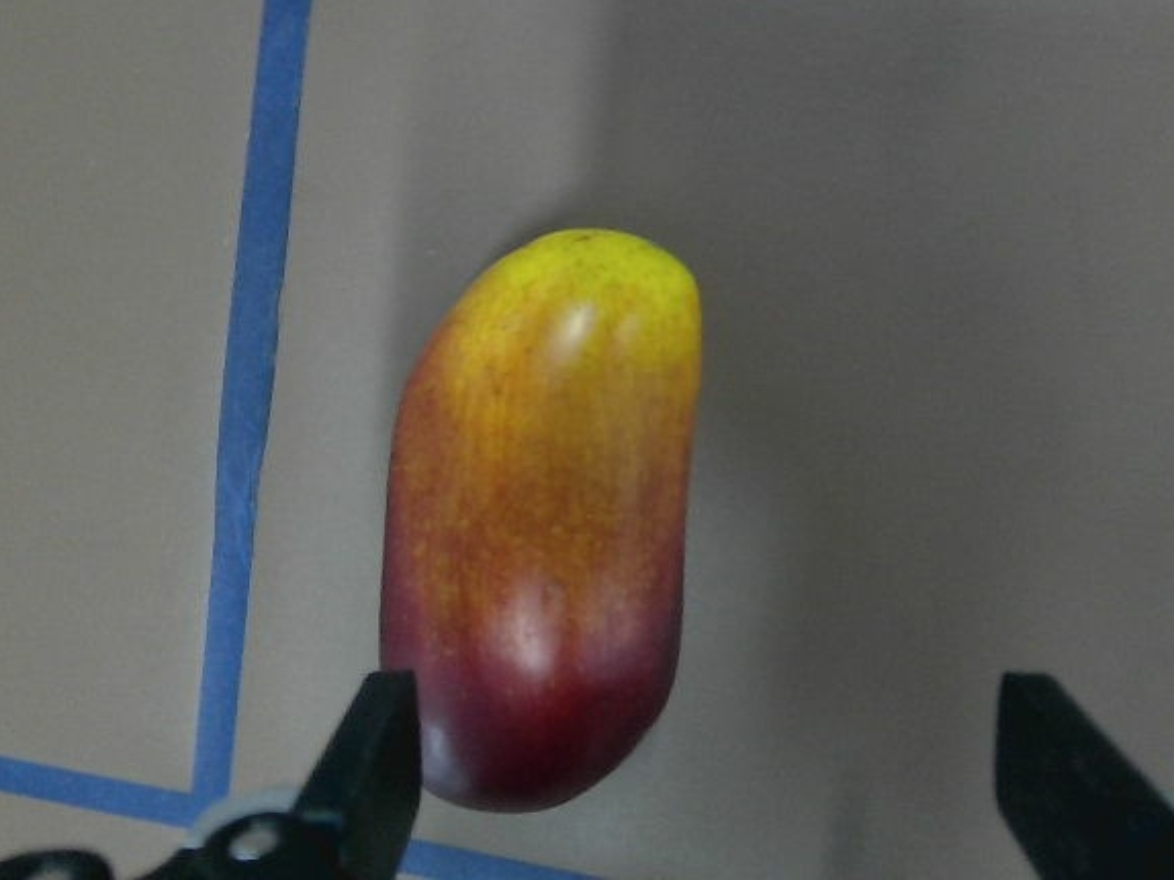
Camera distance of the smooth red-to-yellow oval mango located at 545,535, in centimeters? 17.1 cm
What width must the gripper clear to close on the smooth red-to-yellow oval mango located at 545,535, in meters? 0.058 m
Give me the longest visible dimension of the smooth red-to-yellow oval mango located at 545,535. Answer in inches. 4.4 in
